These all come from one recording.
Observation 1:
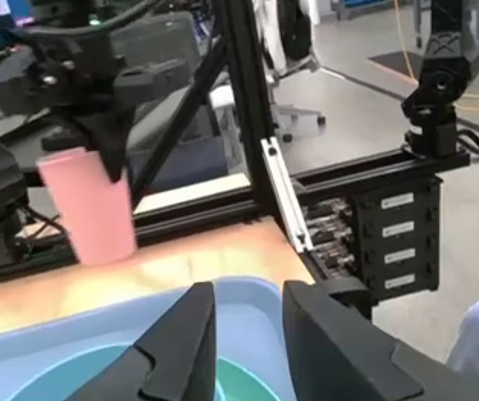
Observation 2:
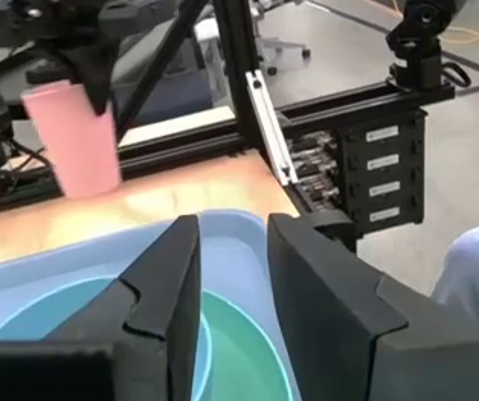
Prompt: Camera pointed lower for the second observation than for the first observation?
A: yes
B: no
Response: A

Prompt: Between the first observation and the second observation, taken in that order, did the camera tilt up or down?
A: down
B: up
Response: A

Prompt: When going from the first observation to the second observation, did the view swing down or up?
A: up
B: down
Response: B

